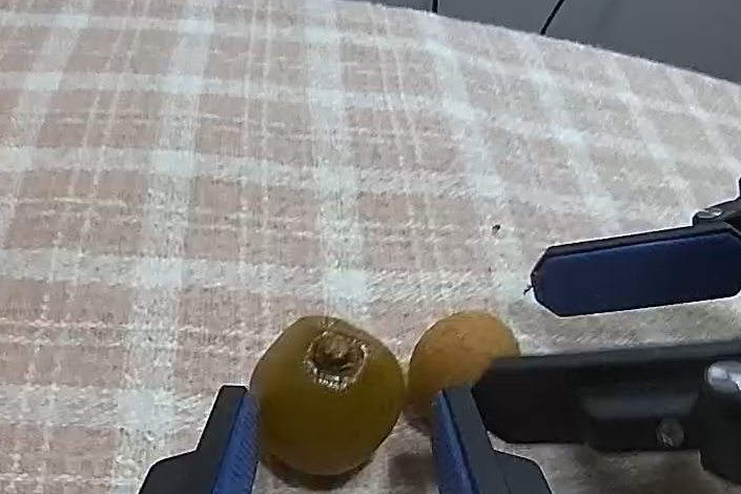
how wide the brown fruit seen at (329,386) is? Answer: Approximately 2.9 centimeters
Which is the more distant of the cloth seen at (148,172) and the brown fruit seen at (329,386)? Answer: The cloth
